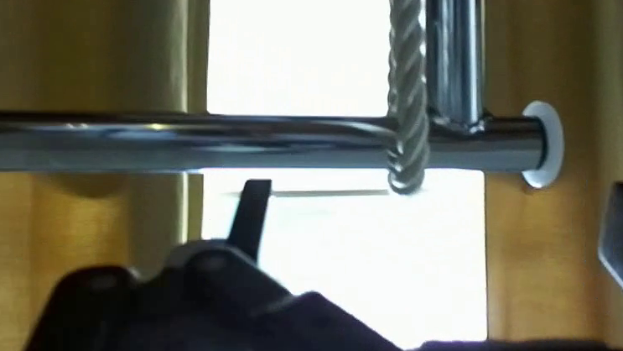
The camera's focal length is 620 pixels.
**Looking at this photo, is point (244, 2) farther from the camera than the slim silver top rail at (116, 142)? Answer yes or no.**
Yes

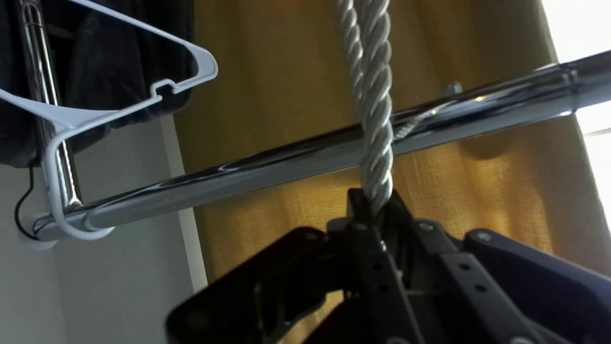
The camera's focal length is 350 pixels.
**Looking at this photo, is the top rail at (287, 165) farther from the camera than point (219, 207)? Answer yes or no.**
No

